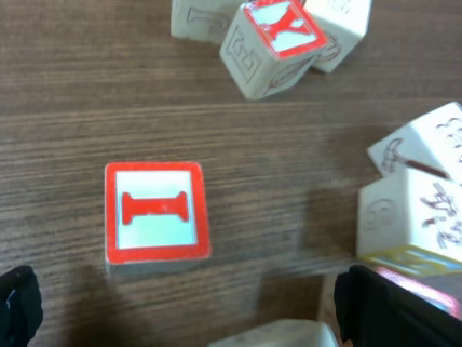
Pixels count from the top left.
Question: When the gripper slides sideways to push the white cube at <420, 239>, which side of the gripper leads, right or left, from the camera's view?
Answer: Right.

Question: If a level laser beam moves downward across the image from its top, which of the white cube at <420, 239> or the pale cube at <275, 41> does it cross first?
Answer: The pale cube.

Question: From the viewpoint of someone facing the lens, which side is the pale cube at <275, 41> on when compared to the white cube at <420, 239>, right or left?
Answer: Right.

